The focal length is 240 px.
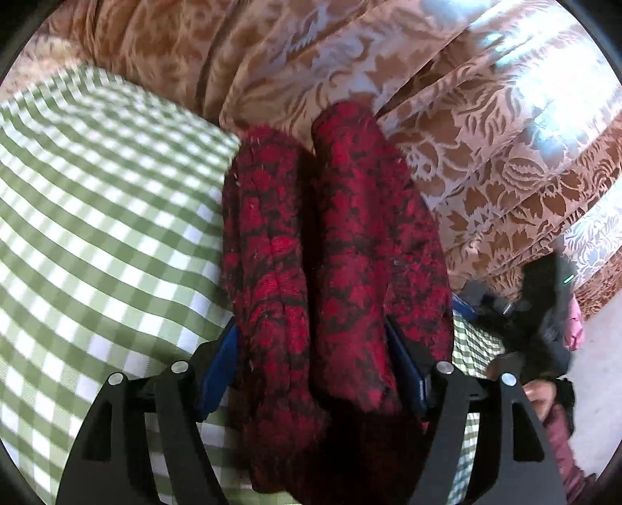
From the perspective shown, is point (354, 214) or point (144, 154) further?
point (144, 154)

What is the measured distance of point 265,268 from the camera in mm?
96

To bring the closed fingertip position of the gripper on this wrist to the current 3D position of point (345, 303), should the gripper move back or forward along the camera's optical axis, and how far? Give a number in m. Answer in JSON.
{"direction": "back", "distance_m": 0.045}

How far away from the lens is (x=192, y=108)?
285 mm

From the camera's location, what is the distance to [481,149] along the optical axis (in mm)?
282

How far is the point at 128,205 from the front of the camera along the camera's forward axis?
0.150 metres

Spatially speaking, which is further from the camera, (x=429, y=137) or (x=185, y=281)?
(x=429, y=137)

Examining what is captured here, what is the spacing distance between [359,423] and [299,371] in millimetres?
31

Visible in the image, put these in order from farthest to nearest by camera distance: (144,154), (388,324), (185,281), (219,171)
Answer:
1. (219,171)
2. (144,154)
3. (185,281)
4. (388,324)

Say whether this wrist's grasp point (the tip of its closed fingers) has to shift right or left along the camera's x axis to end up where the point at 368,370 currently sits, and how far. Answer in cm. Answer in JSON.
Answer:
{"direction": "right", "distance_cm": 2.0}

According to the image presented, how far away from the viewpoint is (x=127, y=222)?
0.144 meters

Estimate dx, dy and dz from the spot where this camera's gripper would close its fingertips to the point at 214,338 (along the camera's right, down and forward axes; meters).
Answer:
(-0.064, 0.017, 0.013)

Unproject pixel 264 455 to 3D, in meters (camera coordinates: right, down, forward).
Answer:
(-0.018, 0.076, 0.069)

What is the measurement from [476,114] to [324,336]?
0.391 metres

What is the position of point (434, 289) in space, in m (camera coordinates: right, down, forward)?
(0.080, 0.019, 0.138)

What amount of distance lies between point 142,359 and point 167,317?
34 mm

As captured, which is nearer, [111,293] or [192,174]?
[111,293]

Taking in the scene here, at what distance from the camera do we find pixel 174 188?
0.618 ft

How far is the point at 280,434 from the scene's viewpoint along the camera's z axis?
0.072 m

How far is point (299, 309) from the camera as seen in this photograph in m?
0.092

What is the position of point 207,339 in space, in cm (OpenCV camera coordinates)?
(-6.7, 5.2, 14.1)

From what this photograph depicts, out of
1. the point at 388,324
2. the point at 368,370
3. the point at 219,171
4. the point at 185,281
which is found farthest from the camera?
the point at 219,171

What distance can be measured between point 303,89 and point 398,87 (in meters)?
0.130

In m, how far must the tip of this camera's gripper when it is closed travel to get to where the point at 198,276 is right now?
0.091

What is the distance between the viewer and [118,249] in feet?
0.428

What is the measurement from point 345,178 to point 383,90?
250 mm

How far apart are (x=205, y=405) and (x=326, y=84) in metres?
0.344
